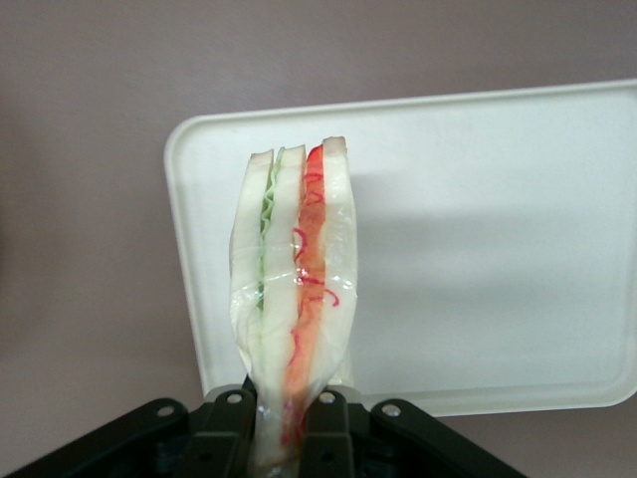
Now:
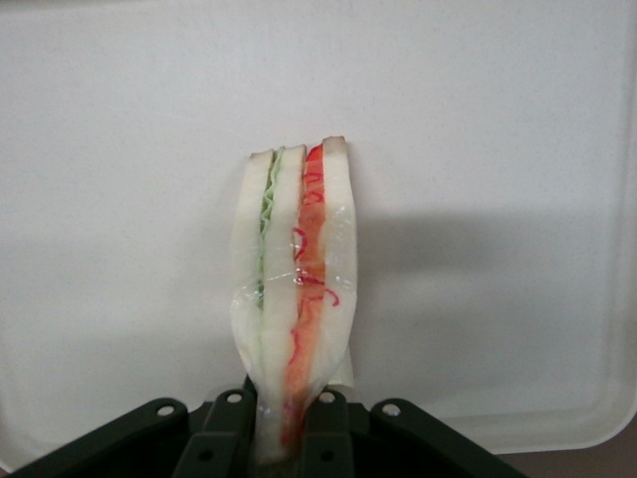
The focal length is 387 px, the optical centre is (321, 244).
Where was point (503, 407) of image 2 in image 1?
[555, 379]
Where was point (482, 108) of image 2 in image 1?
[551, 187]
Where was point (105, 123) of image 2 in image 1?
hidden
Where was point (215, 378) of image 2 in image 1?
[364, 357]
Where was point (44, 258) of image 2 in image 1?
hidden
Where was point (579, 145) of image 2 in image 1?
[612, 211]
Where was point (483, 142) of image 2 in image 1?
[551, 208]
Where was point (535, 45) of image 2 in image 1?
[587, 150]
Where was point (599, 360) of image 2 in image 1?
[621, 348]
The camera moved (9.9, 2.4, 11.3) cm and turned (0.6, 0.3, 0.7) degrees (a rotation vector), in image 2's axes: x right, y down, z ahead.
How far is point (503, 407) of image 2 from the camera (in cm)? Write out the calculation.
In image 1: (555, 379)
Lens distortion: small
Corrected for the turn = (555, 379) rotated by (-0.6, -0.3, -0.7) degrees = (555, 380)
Shift in x = 555 - 503 = 52 px
Pixels from centre = 555 - 321 = 234 px
Depth = (focal length * move right - pixels from centre * move ahead) / shift = (387 * 9.9 - 234 * 11.3) / 52 = (3831.3 - 2644.2) / 52 = 1187.1 / 52 = 22.8 cm
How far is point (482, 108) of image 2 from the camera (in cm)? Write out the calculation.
In image 1: (551, 187)
Lens distortion: small
Corrected for the turn = (551, 187) rotated by (-0.6, -0.3, -0.7) degrees = (547, 189)
Shift in y = 189 - 108 = 81 px
Pixels from centre = 189 - 244 = -55 px
Depth = (focal length * move down - pixels from centre * move ahead) / shift = (387 * 2.4 - (-55) * 11.3) / 81 = (928.8 - (-621.5)) / 81 = 1550.3 / 81 = 19.1 cm
